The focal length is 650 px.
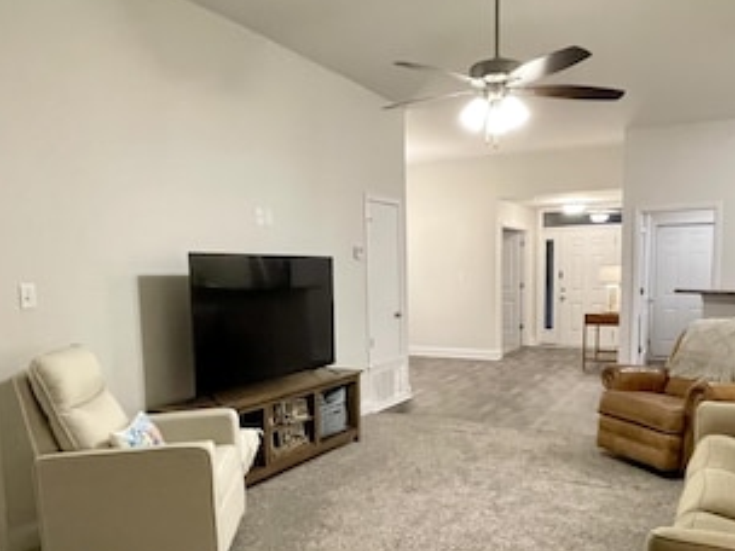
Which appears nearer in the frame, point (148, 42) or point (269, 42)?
point (148, 42)

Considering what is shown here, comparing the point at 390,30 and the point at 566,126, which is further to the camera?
the point at 566,126

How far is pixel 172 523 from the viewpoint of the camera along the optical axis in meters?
2.55

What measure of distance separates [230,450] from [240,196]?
197cm

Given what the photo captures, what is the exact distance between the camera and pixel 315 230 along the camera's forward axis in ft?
17.3

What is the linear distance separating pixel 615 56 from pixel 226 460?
410 cm

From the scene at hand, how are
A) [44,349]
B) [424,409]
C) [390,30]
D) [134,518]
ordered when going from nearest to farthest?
[134,518] < [44,349] < [390,30] < [424,409]

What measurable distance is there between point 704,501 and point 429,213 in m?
7.46

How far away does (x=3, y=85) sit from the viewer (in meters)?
3.16

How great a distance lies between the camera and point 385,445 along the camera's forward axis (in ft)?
15.3

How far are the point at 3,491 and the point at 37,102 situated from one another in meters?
1.83

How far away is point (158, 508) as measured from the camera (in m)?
2.54

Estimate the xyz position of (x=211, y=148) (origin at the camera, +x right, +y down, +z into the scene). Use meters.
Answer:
(-0.97, -0.77, 4.32)

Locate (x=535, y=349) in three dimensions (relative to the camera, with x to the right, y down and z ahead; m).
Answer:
(2.63, 1.19, 9.96)

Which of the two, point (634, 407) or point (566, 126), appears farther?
point (566, 126)

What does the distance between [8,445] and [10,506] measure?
29 centimetres

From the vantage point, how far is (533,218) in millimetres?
10414

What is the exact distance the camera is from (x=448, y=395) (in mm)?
6567

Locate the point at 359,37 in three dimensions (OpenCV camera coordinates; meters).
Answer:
(-0.04, -1.60, 4.75)

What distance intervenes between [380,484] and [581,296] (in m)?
7.42

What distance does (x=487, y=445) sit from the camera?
456 centimetres

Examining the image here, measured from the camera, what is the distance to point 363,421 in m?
5.38

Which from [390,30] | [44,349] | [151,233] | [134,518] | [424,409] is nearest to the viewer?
[134,518]
